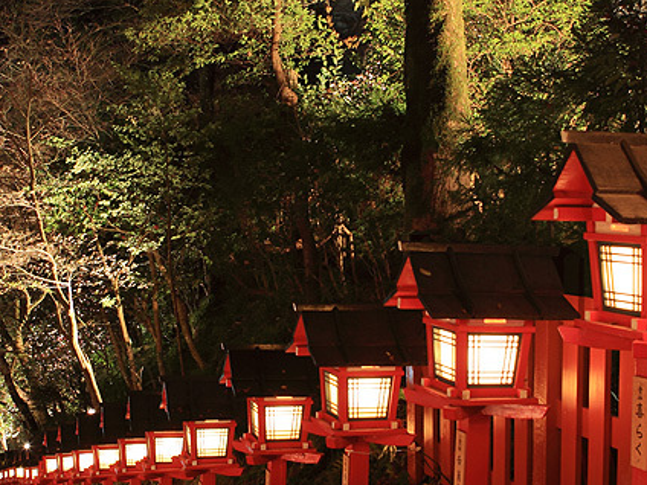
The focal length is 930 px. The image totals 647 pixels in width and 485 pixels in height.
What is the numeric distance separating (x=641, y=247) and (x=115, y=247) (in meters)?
14.3

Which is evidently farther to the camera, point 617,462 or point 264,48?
point 264,48

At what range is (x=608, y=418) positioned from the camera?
16.6ft

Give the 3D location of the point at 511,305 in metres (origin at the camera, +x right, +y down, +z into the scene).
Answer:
(0.93, 0.30, 4.65)

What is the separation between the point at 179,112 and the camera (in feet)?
45.7

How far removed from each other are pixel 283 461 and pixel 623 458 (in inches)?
115

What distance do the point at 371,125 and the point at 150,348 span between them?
27.9 ft

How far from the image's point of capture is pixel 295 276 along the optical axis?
12.7 metres

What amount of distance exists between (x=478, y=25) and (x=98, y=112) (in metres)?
6.54

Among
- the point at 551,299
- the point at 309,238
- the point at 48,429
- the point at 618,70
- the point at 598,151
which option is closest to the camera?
the point at 598,151

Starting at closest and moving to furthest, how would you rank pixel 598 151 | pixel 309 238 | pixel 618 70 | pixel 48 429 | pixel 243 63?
pixel 598 151 < pixel 618 70 < pixel 309 238 < pixel 243 63 < pixel 48 429

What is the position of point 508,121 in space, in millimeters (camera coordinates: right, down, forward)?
(1598, -1056, 7973)

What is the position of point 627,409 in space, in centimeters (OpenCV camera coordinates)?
(155, 84, 485)

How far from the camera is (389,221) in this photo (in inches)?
448

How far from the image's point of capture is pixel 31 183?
1536cm

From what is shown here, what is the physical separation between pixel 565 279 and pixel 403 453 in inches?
126

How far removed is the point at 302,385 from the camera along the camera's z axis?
674cm

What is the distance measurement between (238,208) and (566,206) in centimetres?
968

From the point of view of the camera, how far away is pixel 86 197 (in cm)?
1471

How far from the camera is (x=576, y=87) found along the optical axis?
23.3 feet

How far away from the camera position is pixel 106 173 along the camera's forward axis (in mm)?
14337

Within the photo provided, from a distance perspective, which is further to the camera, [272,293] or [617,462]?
[272,293]
